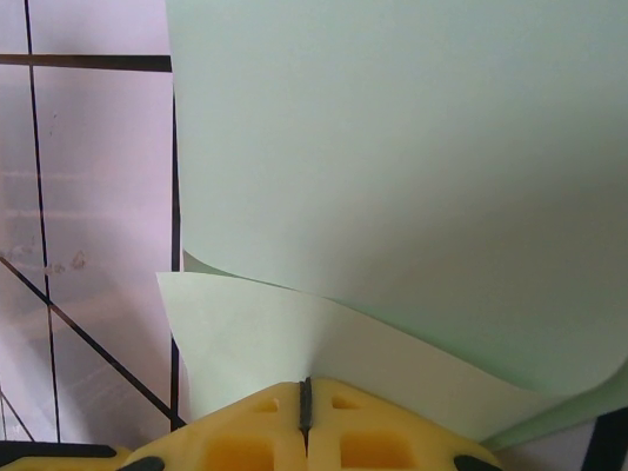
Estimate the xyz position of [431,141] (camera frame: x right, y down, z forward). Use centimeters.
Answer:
(1.7, -1.4, 7.0)

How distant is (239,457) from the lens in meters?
0.07

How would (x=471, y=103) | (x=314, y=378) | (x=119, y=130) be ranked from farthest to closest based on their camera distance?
(x=119, y=130)
(x=314, y=378)
(x=471, y=103)

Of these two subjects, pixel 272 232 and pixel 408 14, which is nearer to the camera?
pixel 408 14

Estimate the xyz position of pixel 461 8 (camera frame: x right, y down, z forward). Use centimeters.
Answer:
(2.0, -3.1, 6.4)

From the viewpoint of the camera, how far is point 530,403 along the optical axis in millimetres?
66

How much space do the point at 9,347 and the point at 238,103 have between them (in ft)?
0.79

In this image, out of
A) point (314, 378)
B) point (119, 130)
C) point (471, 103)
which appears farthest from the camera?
point (119, 130)

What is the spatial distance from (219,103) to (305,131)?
0.03m

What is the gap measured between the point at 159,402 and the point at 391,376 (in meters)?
0.09

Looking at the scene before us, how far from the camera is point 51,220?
0.18 m

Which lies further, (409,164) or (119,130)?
(119,130)

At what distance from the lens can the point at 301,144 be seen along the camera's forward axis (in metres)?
0.09

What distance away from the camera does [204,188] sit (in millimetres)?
110

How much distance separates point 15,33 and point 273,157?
15.1cm

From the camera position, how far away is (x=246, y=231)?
102 mm

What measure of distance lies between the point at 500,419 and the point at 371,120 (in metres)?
0.05

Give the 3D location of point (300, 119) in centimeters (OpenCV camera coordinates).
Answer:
(-0.3, -2.2, 8.7)

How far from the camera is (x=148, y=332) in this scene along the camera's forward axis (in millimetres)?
140

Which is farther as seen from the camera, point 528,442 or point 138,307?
point 138,307

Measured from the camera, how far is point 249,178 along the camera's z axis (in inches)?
3.87

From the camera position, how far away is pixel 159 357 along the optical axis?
0.453 ft
